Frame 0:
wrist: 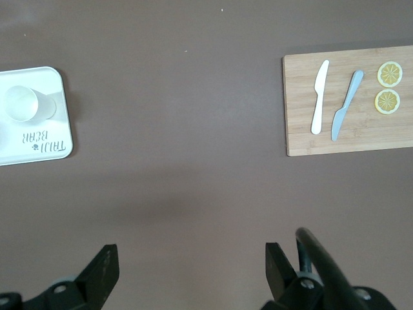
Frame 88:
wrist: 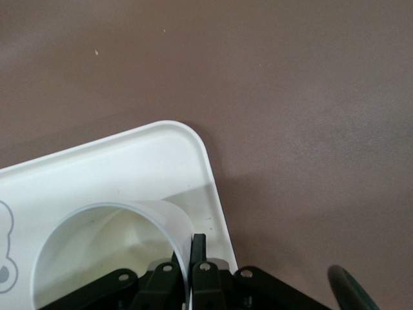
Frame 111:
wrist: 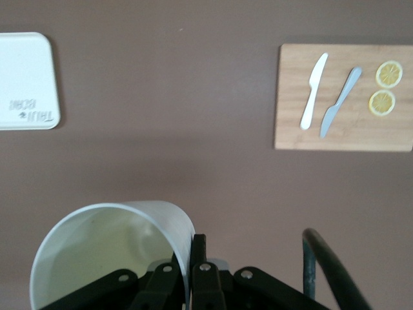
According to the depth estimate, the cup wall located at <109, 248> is 0.191 m from the camera.
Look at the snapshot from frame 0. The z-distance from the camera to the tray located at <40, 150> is 0.611 m.
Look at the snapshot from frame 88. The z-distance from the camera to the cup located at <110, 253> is 0.184 m.
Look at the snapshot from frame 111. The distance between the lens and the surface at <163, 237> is 0.211 m.
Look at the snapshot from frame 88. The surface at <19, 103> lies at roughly 0.230 m from the camera.
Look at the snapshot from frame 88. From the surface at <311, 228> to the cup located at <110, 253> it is 0.154 m.
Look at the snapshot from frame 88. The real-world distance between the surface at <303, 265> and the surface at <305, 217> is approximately 0.037 m.
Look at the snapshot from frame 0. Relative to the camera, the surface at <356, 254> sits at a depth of 0.640 m.
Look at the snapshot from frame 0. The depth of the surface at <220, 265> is 0.643 m.
